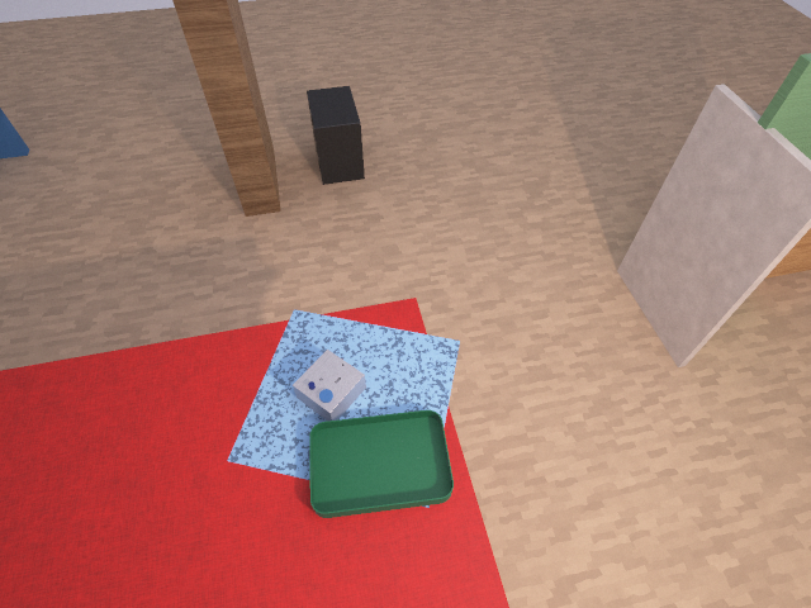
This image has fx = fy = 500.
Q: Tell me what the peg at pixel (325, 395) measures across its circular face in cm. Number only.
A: 2.9
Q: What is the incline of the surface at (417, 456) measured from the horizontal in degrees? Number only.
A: 0
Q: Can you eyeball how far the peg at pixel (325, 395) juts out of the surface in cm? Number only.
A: 0.7
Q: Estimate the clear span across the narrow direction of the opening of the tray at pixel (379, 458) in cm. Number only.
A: 18.3
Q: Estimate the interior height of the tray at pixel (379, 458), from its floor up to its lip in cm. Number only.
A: 3.1
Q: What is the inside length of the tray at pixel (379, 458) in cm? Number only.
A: 27.7
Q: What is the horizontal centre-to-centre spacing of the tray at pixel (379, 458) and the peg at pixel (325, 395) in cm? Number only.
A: 17.0
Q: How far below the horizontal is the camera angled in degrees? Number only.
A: 53
